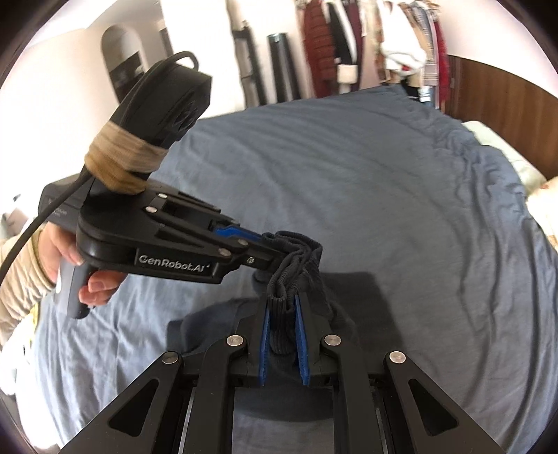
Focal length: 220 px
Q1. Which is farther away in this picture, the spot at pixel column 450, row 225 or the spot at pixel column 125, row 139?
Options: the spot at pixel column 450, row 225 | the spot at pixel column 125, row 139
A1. the spot at pixel column 450, row 225

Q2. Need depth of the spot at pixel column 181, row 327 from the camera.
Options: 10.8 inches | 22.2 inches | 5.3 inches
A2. 10.8 inches

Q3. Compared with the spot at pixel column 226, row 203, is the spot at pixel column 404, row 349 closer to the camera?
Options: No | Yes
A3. Yes

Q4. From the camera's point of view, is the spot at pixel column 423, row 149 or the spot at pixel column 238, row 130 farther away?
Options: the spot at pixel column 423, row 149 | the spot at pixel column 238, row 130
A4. the spot at pixel column 238, row 130

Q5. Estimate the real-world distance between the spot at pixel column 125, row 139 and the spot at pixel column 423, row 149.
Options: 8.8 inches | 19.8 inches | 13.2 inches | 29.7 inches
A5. 29.7 inches

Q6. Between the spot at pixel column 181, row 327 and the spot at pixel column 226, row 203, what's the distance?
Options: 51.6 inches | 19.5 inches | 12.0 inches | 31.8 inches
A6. 12.0 inches

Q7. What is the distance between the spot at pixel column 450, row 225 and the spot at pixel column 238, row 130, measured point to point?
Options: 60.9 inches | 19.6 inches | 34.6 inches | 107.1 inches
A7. 34.6 inches

